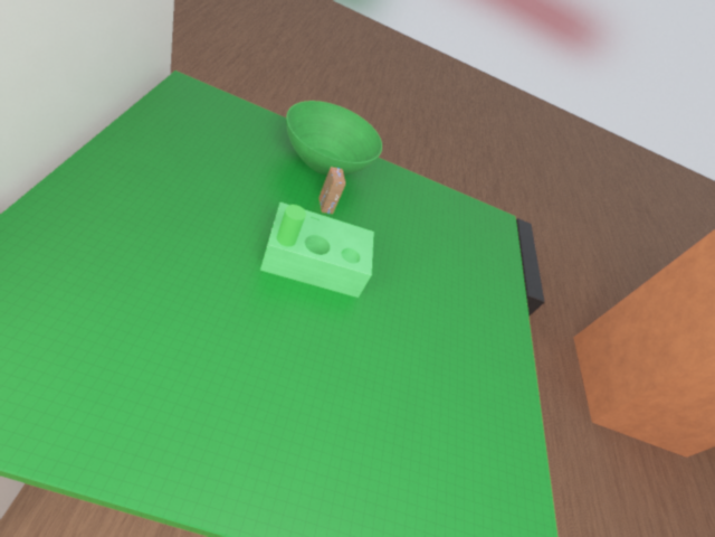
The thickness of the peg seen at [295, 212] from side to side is 0.036m.
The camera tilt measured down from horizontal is 44 degrees.
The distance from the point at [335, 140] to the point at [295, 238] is 0.458m.
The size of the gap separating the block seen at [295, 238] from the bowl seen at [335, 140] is 0.160m.
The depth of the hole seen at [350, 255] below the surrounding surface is 0.015m.
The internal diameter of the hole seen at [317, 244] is 0.049m.
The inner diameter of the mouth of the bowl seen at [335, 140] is 0.226m.
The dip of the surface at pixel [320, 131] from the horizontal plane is 47 degrees.
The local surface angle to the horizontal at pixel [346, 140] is 48 degrees.
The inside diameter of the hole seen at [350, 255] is 0.038m.
